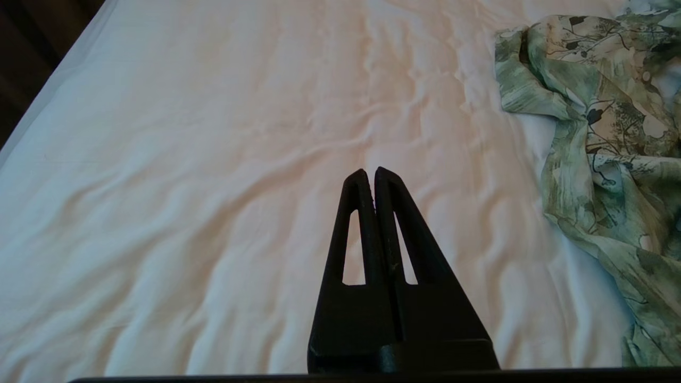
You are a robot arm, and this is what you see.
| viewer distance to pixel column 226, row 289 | 29 centimetres |
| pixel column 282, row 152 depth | 37 centimetres |
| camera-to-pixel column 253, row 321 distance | 28 centimetres |
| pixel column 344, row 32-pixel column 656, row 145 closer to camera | pixel column 656, row 145 |
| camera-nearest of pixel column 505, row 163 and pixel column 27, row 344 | pixel column 27, row 344 |
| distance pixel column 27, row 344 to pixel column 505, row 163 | 46 centimetres |
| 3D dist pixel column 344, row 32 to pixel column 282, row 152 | 25 centimetres |
